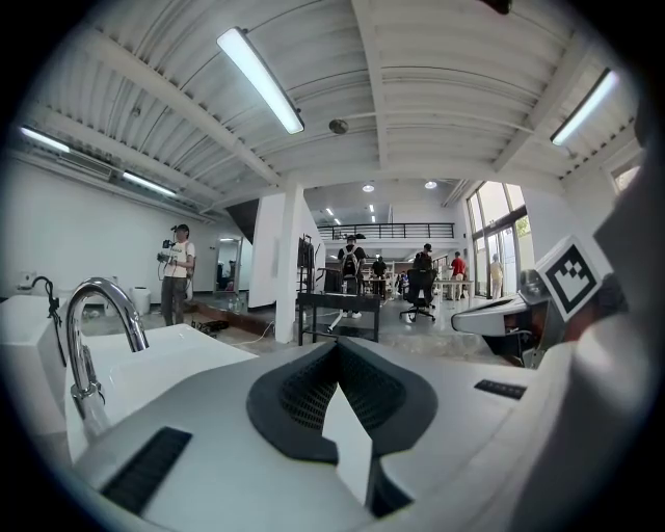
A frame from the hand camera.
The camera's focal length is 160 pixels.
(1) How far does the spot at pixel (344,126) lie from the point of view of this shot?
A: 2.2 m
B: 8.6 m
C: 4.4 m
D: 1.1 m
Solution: D
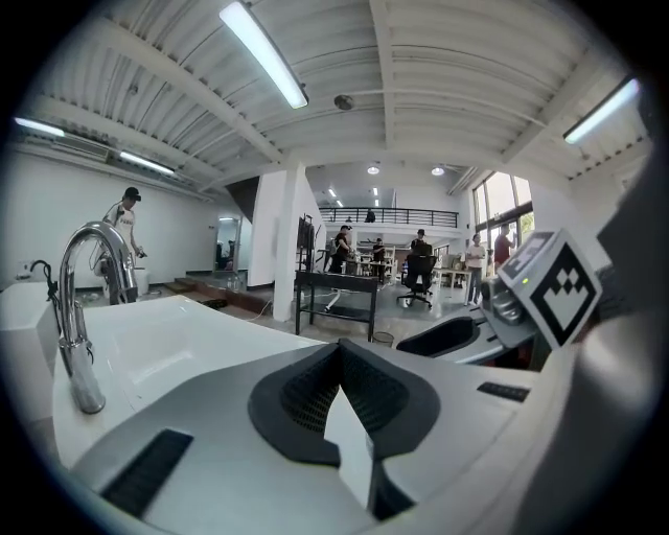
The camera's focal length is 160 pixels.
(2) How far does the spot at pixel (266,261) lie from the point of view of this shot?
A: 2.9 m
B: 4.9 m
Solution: A
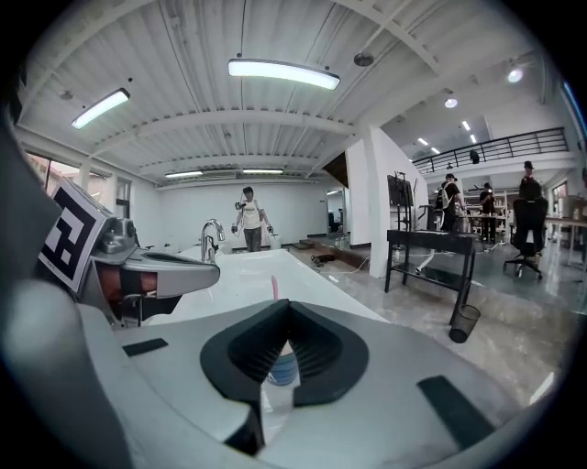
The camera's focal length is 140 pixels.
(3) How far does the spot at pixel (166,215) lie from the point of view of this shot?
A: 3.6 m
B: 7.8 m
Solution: A
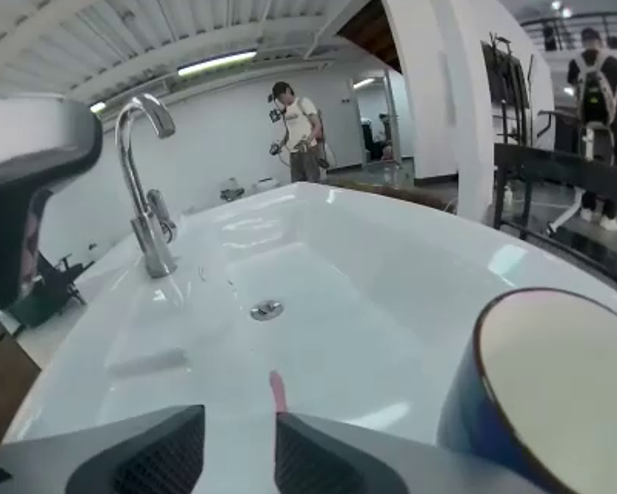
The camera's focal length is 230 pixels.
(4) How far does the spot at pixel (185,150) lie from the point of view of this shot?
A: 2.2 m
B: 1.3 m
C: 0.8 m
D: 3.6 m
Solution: D
